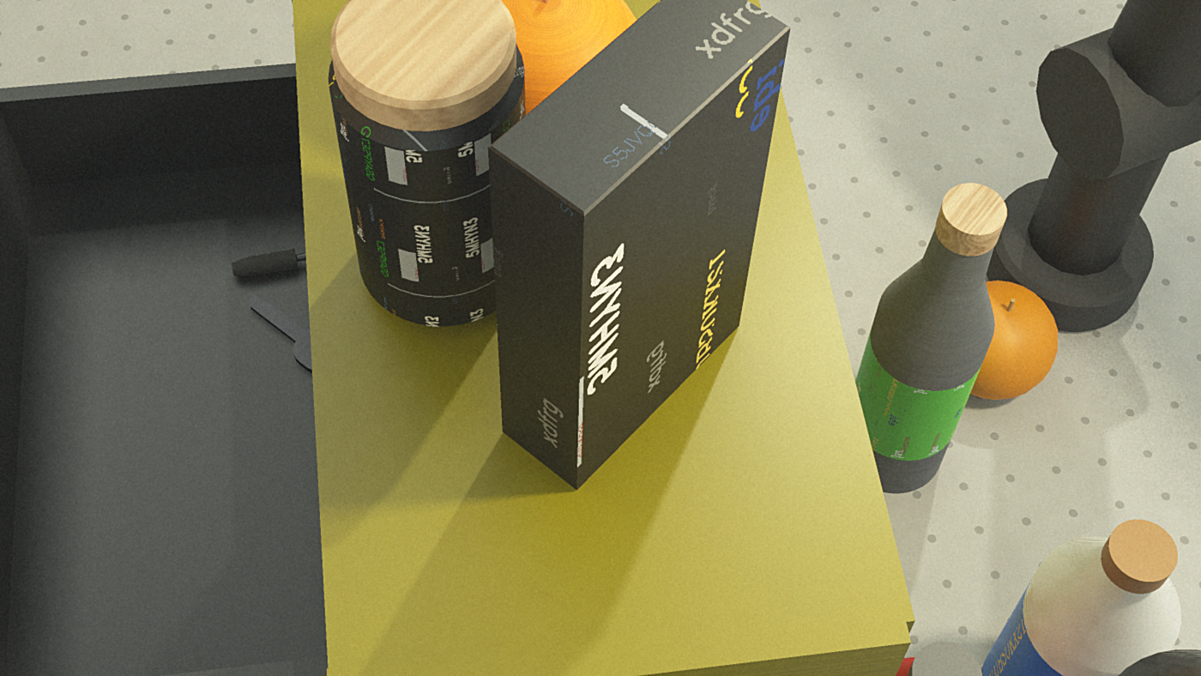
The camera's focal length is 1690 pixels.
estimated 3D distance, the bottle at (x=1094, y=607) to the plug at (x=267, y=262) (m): 0.41
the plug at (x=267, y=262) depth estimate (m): 0.77
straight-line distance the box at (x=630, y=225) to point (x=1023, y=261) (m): 0.56
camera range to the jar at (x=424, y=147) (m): 0.56
